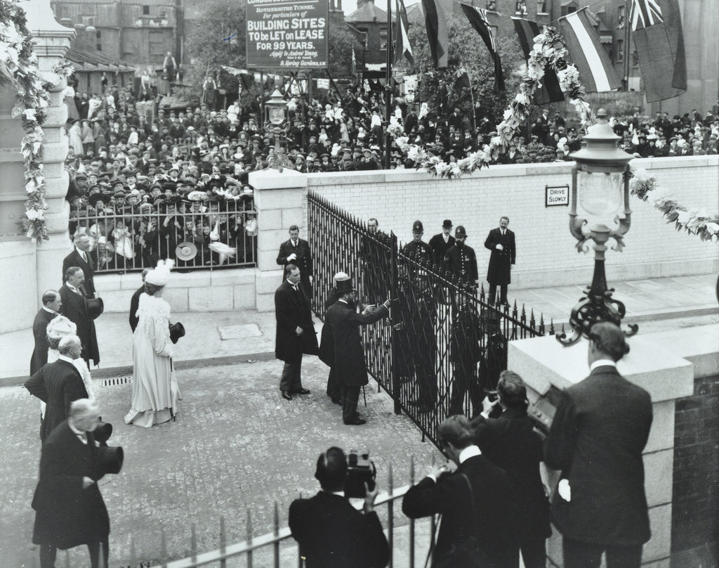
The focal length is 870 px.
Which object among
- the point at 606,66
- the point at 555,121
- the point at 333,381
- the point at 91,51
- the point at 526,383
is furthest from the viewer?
the point at 91,51

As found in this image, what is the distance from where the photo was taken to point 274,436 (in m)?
9.63

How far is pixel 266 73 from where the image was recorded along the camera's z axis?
39.2m

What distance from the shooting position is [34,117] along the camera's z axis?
13156mm

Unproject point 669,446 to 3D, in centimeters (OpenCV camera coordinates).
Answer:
(195, 102, 548)

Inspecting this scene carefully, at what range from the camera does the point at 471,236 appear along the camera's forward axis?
1664cm

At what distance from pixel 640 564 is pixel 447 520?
1.30m

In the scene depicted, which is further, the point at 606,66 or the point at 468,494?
the point at 606,66

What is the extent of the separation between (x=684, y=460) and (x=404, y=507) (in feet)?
7.20

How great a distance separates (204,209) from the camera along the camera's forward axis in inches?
571

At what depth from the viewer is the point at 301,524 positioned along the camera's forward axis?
445cm

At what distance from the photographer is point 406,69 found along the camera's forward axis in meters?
38.5

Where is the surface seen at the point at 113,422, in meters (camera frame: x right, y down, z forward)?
(-2.83, 1.60, 10.02)

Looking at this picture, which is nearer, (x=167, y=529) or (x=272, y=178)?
(x=167, y=529)

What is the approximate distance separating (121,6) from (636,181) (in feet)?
191

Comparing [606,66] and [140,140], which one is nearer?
[606,66]

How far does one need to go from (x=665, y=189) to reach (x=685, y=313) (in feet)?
11.6

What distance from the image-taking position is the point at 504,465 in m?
5.21

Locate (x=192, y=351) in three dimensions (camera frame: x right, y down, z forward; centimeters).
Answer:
(-243, 98, 1261)

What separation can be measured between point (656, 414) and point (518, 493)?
3.31 ft

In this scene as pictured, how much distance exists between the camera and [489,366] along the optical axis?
25.6ft

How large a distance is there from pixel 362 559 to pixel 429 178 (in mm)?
12212

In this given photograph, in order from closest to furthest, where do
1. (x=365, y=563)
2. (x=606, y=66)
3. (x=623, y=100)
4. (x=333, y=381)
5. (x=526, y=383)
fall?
(x=365, y=563) → (x=526, y=383) → (x=333, y=381) → (x=606, y=66) → (x=623, y=100)
